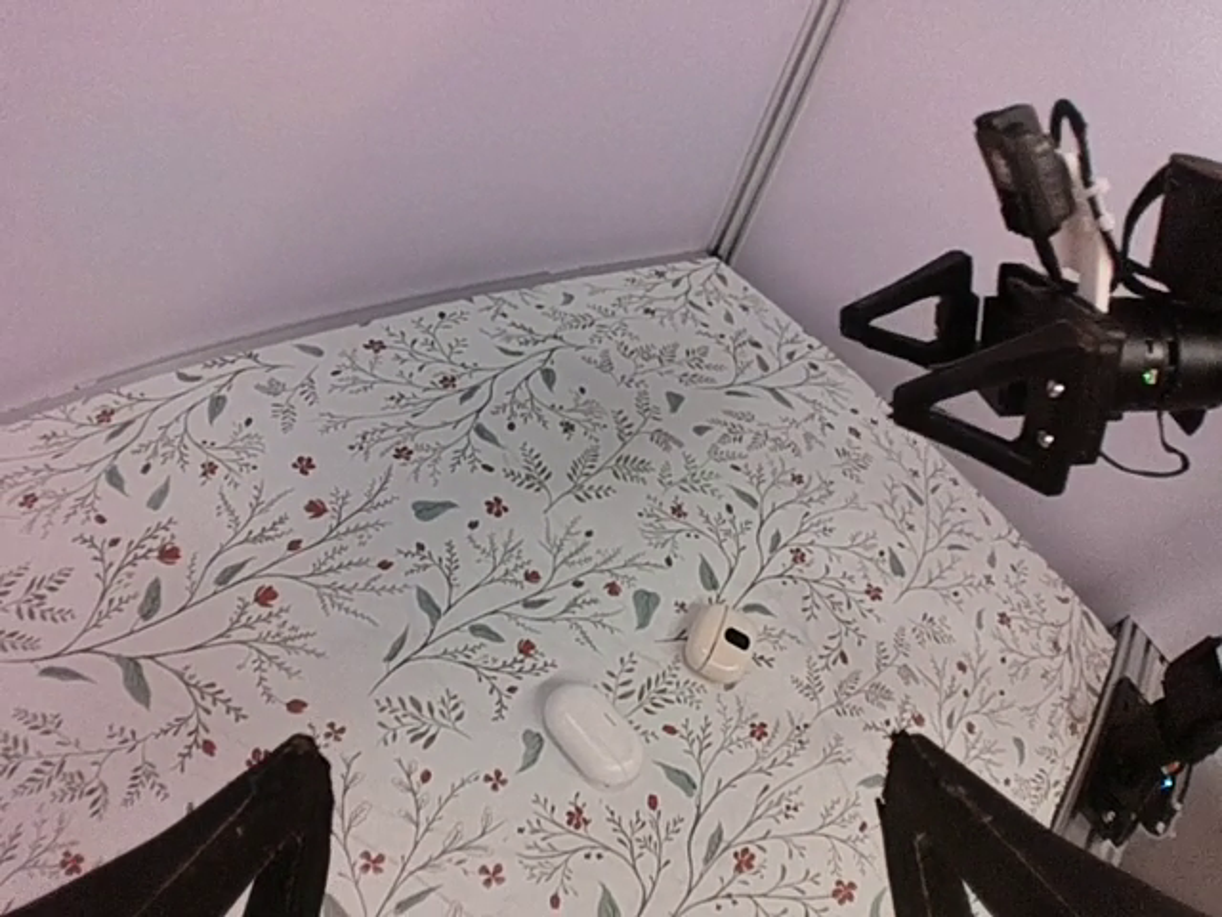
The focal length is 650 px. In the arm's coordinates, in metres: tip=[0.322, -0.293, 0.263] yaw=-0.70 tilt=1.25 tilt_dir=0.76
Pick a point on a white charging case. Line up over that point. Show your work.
White charging case: pixel (587, 726)
Where the gripper would land: (444, 898)
Gap right in the image ≈ 0.069 m
Gap up in the image ≈ 0.105 m
Image right, in the arm's axes = (cos(yaw), sin(yaw)) = (cos(-0.70), sin(-0.70)) = (0.765, -0.644)
Image up, in the arm's axes = (-sin(yaw), cos(yaw)) = (0.644, 0.765)
Move = gap right * image right + gap up * image up = 0.069 * (0.765, -0.644) + 0.105 * (0.644, 0.765) = (0.120, 0.036) m
Target = tip + move = (0.322, -0.293) + (0.120, 0.036) = (0.442, -0.257) m
Distance to move = sqrt(0.120^2 + 0.036^2) = 0.125 m
Lined up before the move (within 0.02 m)? 0.125 >= 0.02, so no
